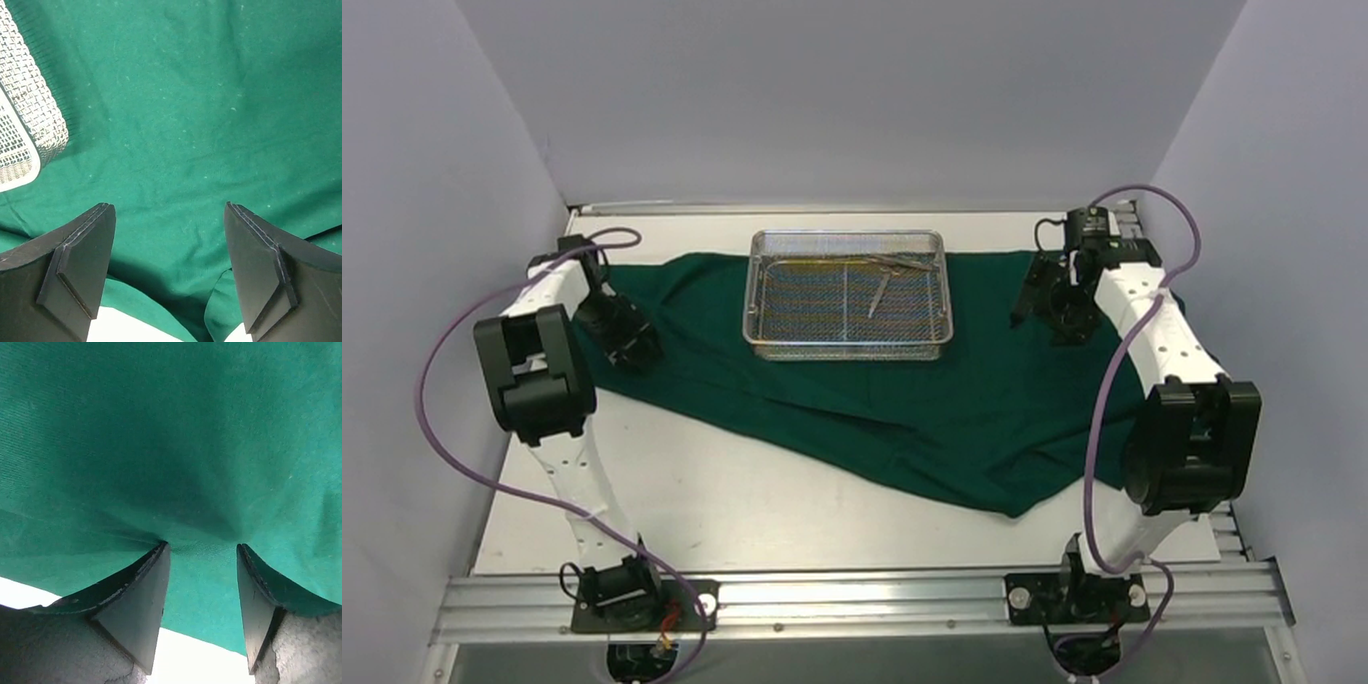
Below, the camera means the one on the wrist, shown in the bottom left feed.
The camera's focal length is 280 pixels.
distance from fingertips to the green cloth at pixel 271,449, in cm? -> 6.3 centimetres
